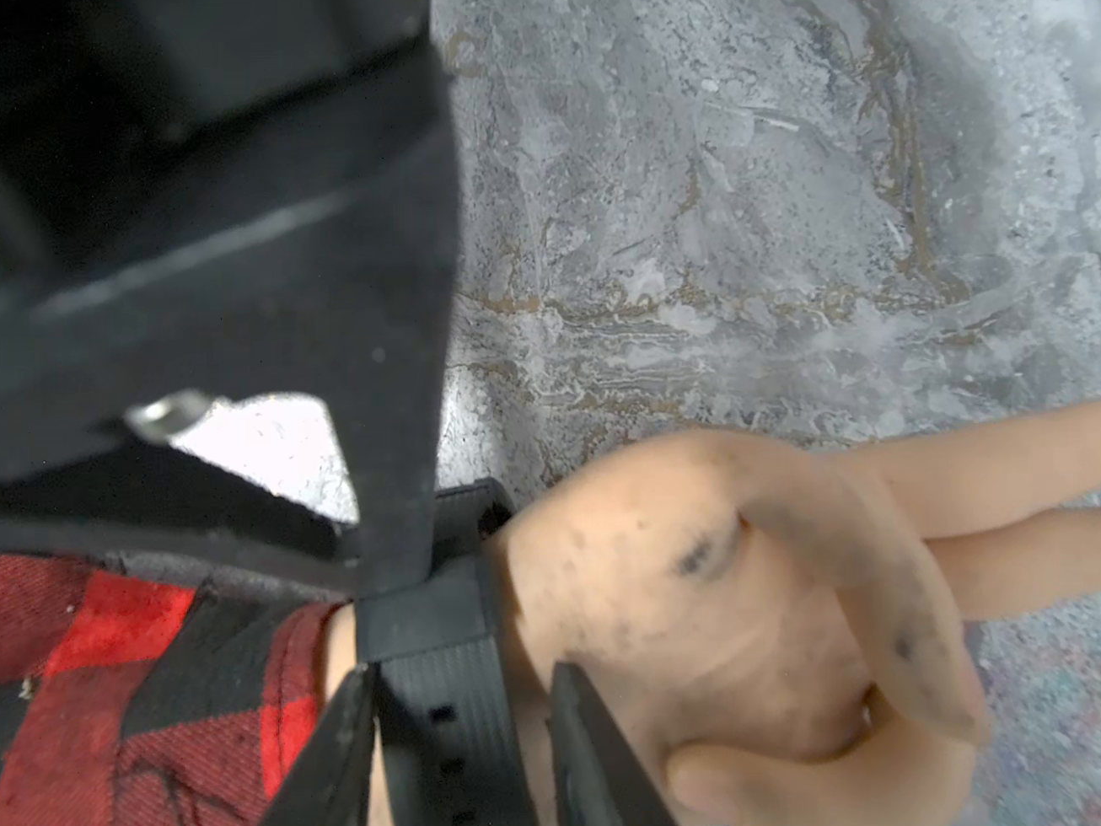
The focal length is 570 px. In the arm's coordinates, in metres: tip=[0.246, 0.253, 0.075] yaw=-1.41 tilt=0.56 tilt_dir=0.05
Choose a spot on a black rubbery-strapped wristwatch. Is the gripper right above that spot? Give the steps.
Black rubbery-strapped wristwatch: at (428, 630)
Spot straight below the gripper: (472, 698)
Offset right in the image ≈ -0.008 m
Offset up in the image ≈ 0.012 m
Image right, in the arm's axes = (cos(yaw), sin(yaw)) = (cos(-1.41), sin(-1.41)) = (0.160, -0.987)
Image up, in the arm's axes = (-sin(yaw), cos(yaw)) = (0.987, 0.160)
Move = offset right · image right + offset up · image up = -0.008 · (0.160, -0.987) + 0.012 · (0.987, 0.160) = (0.011, 0.010) m
Target = tip + move = (0.246, 0.253) + (0.011, 0.010) = (0.257, 0.263) m
Length of the move = √(0.011² + 0.010²) = 0.015 m
Lined up (within 0.02 m)? 0.015 < 0.02, so yes
